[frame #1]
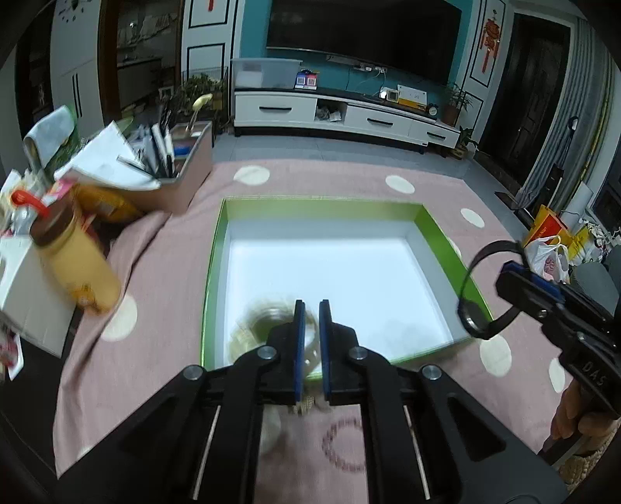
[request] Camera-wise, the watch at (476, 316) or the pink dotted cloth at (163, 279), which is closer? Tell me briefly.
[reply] The watch, by the look of it.
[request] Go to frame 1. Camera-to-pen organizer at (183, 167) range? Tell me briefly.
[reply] About 33.1 centimetres from the camera.
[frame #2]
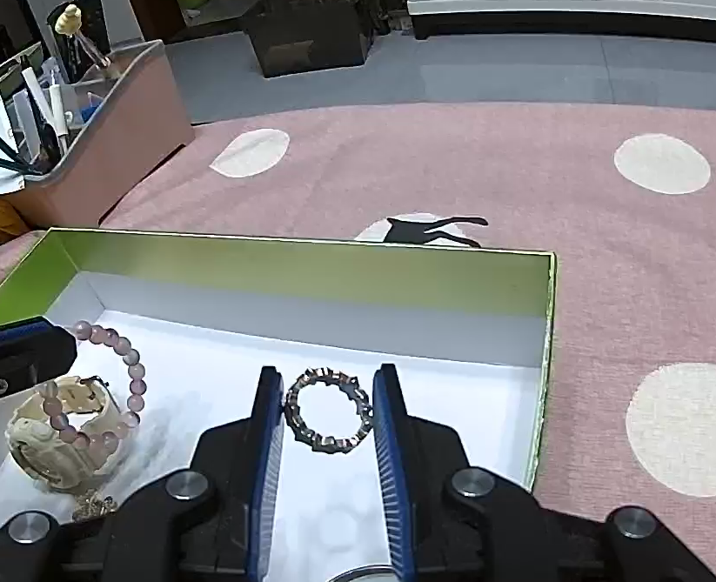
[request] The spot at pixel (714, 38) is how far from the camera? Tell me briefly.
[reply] Maybe 129.4 centimetres.
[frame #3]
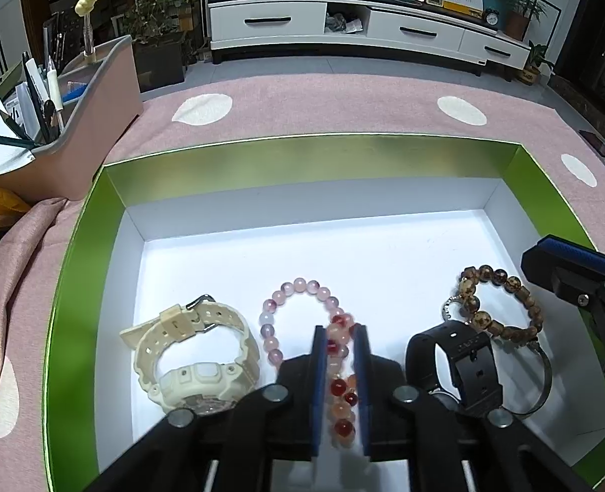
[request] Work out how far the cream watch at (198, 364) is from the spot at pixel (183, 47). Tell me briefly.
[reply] About 162.4 centimetres.
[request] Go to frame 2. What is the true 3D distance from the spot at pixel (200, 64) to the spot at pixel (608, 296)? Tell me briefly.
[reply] 209.9 centimetres
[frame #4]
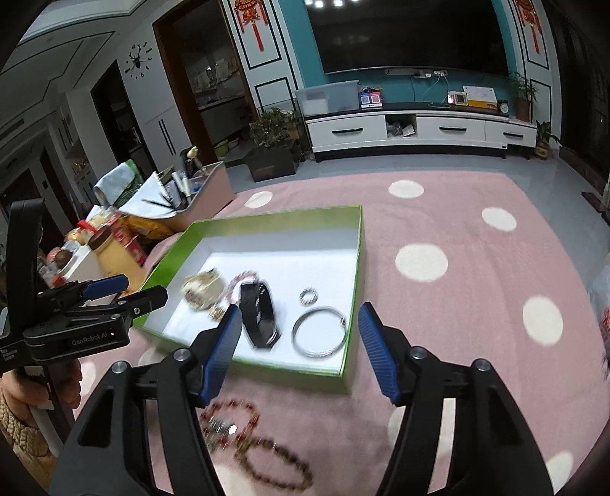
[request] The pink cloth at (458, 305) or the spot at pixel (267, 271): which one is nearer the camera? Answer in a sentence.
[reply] Pretty sure it's the pink cloth at (458, 305).
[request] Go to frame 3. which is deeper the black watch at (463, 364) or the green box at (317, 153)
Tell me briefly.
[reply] The green box, I'd say.
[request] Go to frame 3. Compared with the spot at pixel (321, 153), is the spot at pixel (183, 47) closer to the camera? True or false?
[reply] False.
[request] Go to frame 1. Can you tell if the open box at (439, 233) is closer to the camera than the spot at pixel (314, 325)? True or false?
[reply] False.
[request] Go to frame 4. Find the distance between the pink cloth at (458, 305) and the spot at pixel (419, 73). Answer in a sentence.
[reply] I'd say 200.2 centimetres.
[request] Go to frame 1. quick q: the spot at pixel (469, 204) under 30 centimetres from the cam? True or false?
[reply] False.
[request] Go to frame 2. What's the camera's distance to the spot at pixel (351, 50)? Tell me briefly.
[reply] Approximately 157.4 centimetres.
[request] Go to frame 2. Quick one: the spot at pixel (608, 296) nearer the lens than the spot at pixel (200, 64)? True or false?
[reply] True.
